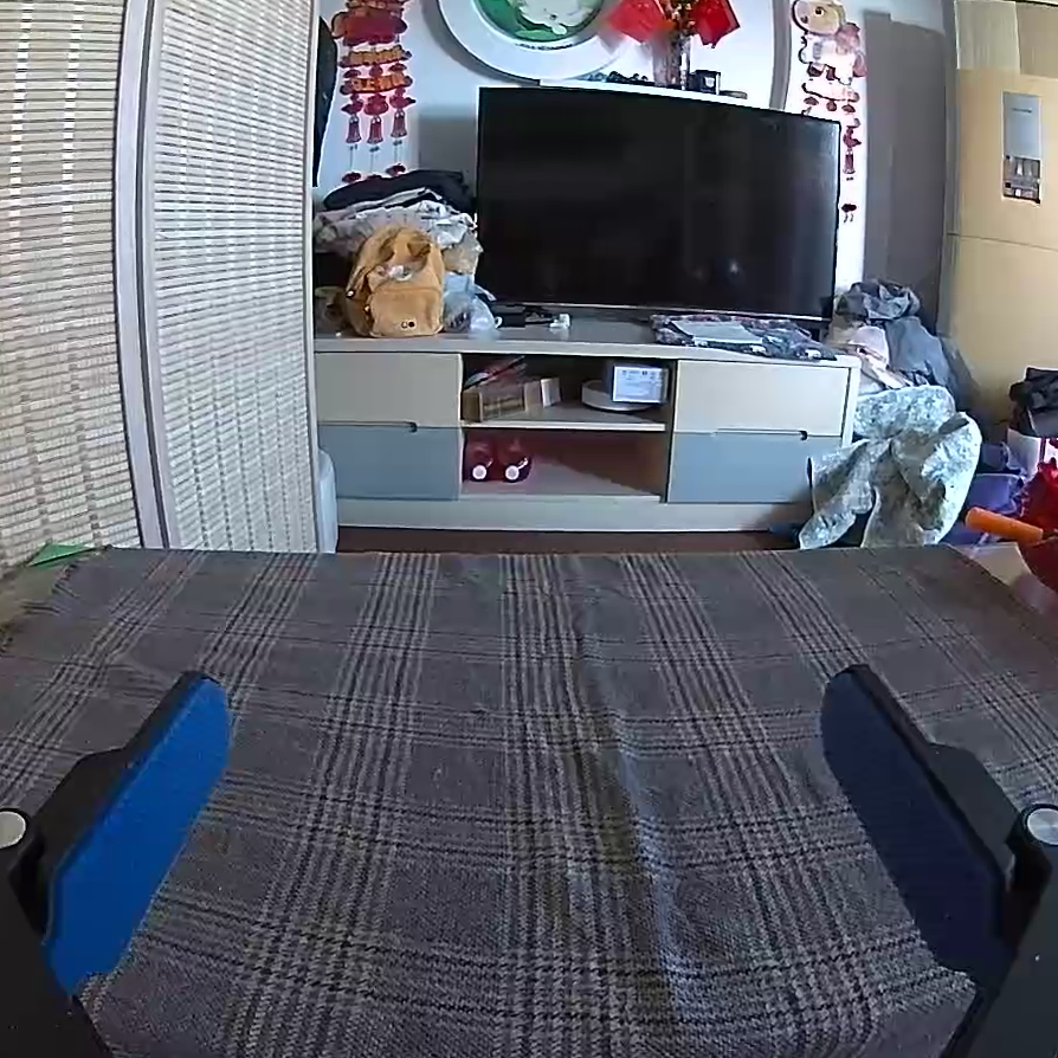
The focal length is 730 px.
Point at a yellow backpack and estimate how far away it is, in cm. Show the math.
Position in the image: (398, 283)
Endpoints: (348, 279), (444, 283)
Size in pixels = √((444 − 348)² + (283 − 279)²) = 96 px
Physical size ≈ 22.9 cm
Distance = focal length × physical size ÷ size in pixels = 730 × 22.9 ÷ 96 = 174.1 cm
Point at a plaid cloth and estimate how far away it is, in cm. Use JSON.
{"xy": [529, 773], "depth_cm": 41.6}
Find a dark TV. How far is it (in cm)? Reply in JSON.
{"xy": [657, 206], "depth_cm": 193.5}
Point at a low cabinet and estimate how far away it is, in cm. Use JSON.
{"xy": [584, 417], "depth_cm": 177.6}
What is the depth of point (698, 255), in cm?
197.6
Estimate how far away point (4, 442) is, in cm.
62.1
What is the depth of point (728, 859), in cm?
34.4
